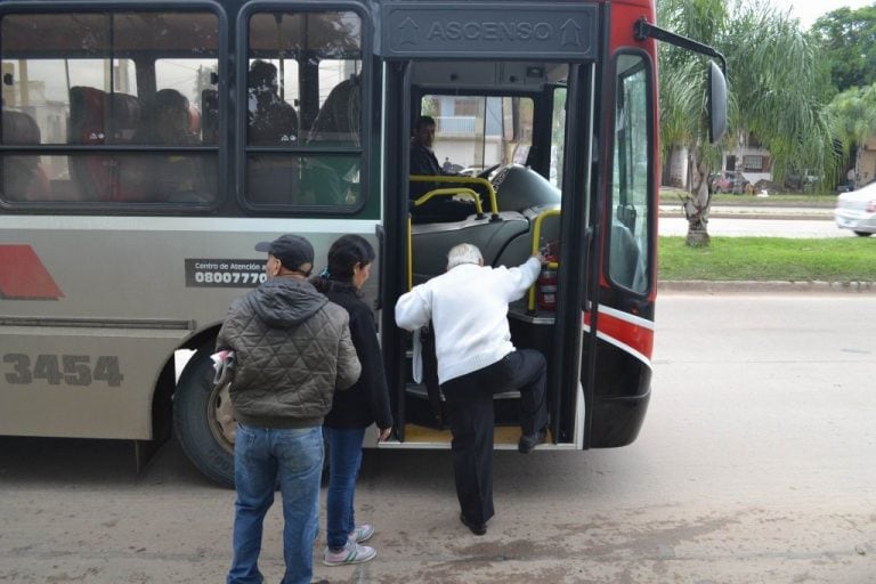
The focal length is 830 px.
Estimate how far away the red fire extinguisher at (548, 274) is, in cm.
477.3
